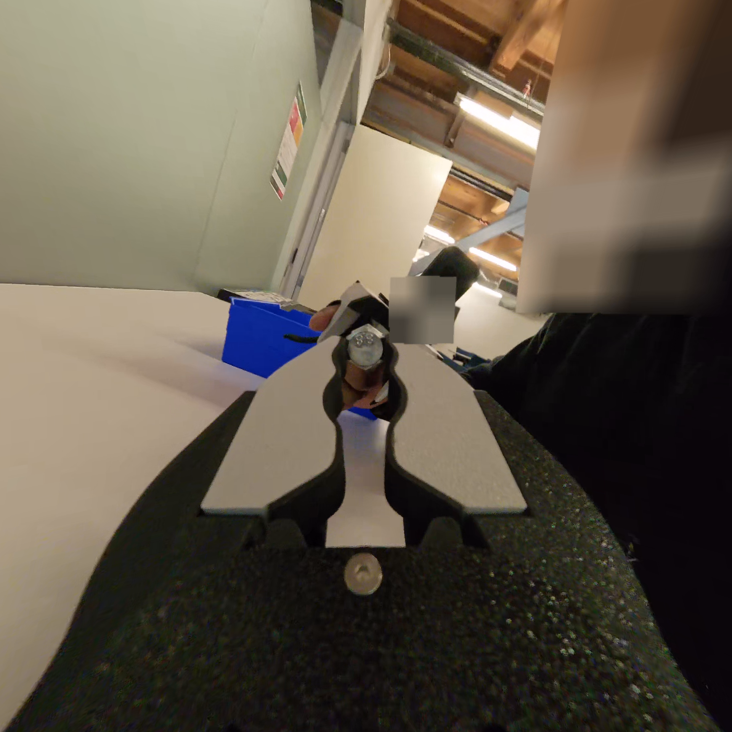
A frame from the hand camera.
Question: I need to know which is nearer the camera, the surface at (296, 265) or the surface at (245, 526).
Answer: The surface at (245, 526)

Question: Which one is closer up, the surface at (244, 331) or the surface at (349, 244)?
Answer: The surface at (244, 331)

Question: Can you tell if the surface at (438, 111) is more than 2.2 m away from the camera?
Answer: Yes

